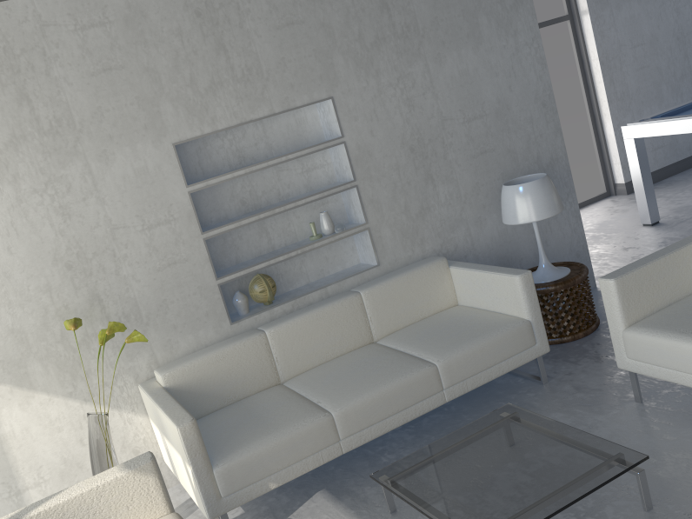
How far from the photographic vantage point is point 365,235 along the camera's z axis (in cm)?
441

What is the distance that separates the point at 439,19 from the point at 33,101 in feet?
7.55

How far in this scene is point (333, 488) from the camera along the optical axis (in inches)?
138

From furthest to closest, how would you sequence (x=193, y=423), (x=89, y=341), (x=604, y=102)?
(x=604, y=102), (x=89, y=341), (x=193, y=423)

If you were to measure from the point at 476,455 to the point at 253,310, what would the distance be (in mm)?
1607

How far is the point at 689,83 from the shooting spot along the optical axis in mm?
7684

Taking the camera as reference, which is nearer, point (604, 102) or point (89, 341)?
point (89, 341)

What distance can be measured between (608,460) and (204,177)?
246 cm

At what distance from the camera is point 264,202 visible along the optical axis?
4.30 meters

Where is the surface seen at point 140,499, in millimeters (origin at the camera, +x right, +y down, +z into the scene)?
(-766, 894, 2857)

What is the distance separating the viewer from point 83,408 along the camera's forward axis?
12.3ft

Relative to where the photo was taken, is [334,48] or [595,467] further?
[334,48]

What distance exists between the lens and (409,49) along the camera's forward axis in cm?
440

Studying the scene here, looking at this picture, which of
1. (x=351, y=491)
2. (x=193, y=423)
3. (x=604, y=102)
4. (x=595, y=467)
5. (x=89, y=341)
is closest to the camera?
(x=595, y=467)

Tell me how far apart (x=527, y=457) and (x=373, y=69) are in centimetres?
233

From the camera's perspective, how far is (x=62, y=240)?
364 cm

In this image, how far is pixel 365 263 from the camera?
4.55m

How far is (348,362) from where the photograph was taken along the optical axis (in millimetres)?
3914

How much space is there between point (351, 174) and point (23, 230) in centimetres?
174

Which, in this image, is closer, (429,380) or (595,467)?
(595,467)

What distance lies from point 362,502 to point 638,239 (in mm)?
3577

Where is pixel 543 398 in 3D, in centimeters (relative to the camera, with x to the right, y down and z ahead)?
(96, 68, 381)

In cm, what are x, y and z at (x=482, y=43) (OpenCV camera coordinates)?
(82, -129, 462)
